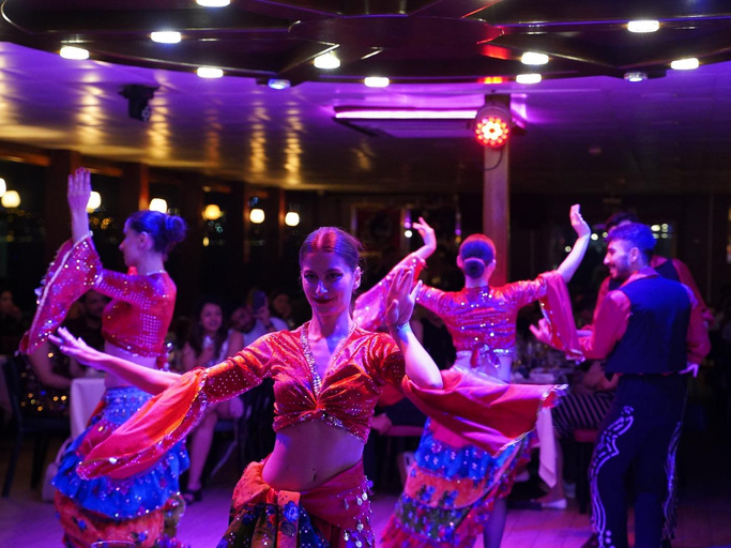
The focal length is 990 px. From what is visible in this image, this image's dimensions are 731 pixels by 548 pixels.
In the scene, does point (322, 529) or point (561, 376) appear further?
point (561, 376)

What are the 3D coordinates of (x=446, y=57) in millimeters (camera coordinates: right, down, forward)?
(457, -1217, 5548)

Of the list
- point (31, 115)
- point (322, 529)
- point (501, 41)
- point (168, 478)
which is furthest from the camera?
point (31, 115)

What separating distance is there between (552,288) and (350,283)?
225cm

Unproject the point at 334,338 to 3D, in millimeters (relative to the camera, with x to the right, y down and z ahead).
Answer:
(-81, 169, 2586)

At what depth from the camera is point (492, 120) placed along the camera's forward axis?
21.8 ft

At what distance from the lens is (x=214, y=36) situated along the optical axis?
474 cm

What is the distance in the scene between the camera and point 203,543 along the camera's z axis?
5298mm

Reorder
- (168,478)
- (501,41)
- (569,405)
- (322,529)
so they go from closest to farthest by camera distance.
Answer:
1. (322,529)
2. (168,478)
3. (501,41)
4. (569,405)

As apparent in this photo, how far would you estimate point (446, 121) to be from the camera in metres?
7.40

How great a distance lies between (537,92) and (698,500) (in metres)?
2.91

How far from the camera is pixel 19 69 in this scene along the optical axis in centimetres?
617

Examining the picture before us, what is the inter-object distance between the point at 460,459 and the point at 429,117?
344cm

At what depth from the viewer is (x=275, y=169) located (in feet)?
45.3

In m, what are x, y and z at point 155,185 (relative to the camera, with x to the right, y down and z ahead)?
(-3.41, -1.43, 16.07)

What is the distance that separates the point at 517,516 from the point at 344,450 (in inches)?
148

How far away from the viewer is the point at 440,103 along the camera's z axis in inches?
285

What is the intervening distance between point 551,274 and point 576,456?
2.45 m

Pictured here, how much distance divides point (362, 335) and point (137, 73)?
4166 mm

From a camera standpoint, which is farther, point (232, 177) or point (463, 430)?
point (232, 177)

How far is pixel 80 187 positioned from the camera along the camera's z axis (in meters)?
3.83

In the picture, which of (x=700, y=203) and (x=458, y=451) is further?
(x=700, y=203)

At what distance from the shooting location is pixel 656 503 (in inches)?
176
